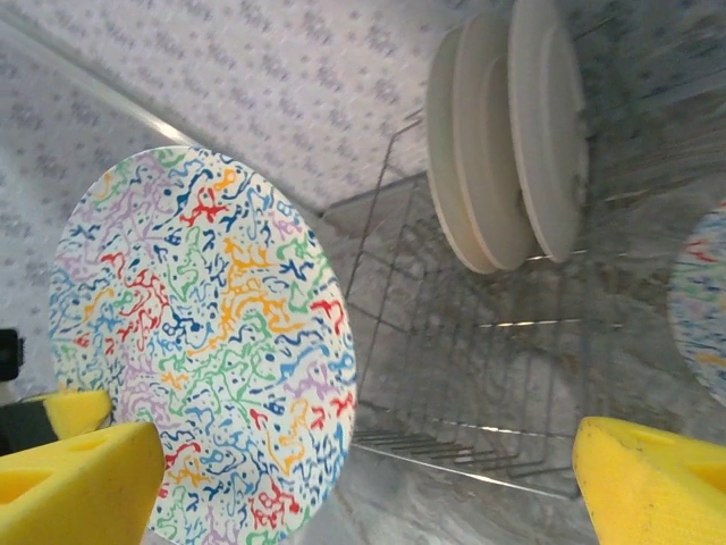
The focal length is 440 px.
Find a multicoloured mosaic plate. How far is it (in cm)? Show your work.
Position in the image: (197, 309)
Endpoints: (103, 176), (314, 511)
Size in pixels = sqrt((314 - 103)^2 + (511 - 176)^2) = 396 px
Physical size ≈ 24.3 cm
Depth = focal length * physical size / size in pixels = 440 * 24.3 / 396 = 27.0 cm
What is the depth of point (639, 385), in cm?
38.3
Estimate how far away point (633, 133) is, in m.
0.496
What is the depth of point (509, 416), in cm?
46.0
